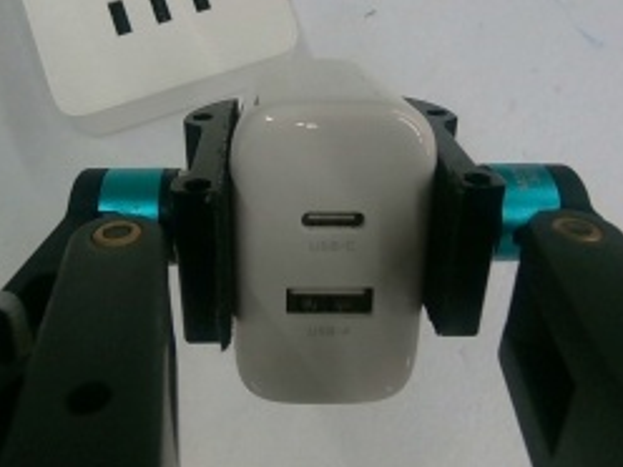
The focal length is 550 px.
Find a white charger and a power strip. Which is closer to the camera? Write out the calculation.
White charger: pixel (332, 146), depth ≈ 8.8 cm
Power strip: pixel (159, 3), depth ≈ 18.6 cm
Comparison: 8.8 < 18.6
Closer: white charger
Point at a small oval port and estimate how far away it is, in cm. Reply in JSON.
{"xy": [317, 219], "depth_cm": 9.2}
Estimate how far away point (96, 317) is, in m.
0.060
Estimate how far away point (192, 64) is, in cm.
18.4
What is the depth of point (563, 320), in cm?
6.3
